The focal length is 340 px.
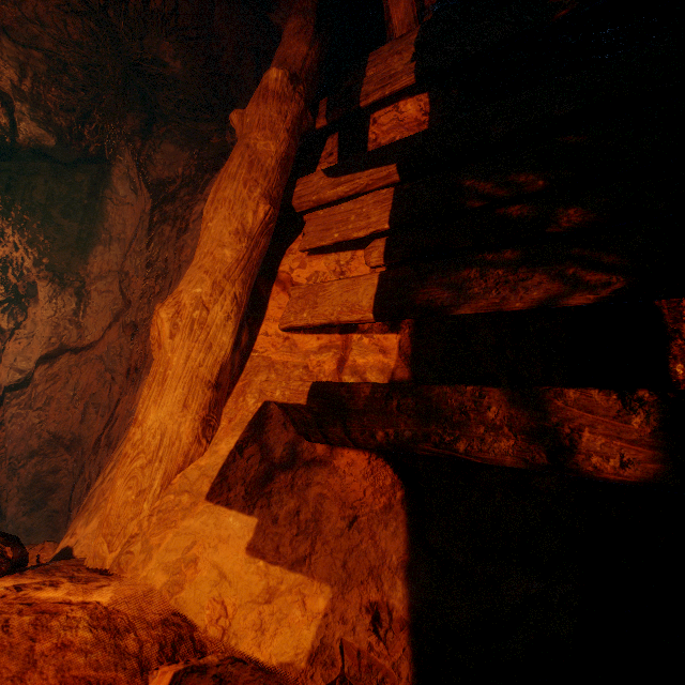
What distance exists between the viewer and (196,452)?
1.43m

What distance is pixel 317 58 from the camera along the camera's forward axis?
2.41 meters

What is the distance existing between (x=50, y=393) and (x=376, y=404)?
4456 mm

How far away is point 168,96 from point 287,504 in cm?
421

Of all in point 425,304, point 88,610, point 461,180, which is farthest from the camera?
point 461,180

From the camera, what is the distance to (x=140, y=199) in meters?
4.21

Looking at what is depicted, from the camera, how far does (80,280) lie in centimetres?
445

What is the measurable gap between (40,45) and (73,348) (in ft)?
9.85

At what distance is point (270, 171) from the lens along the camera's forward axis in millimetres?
1959

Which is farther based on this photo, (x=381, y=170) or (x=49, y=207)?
(x=49, y=207)

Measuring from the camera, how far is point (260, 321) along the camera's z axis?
188cm

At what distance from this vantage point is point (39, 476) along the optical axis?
3.75 metres

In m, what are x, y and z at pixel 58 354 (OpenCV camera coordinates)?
(-3.44, 0.15, 4.15)

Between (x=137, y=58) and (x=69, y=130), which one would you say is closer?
(x=137, y=58)

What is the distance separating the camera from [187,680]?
78cm

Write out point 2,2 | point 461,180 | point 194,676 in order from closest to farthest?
point 194,676 → point 461,180 → point 2,2

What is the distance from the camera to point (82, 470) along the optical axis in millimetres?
3283

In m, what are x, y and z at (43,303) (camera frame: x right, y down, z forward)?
(-3.82, -0.50, 4.38)

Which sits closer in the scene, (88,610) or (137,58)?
(88,610)

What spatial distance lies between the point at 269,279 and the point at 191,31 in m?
3.10

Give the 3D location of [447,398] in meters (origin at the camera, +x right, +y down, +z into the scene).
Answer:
(0.36, 0.19, 1.16)

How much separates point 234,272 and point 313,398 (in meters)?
0.79

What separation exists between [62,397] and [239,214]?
3.66m
